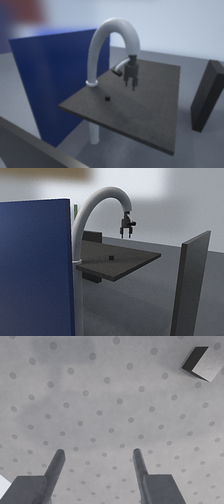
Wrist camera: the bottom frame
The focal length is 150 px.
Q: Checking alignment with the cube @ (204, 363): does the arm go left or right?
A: right
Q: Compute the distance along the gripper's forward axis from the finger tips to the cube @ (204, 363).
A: 103 mm
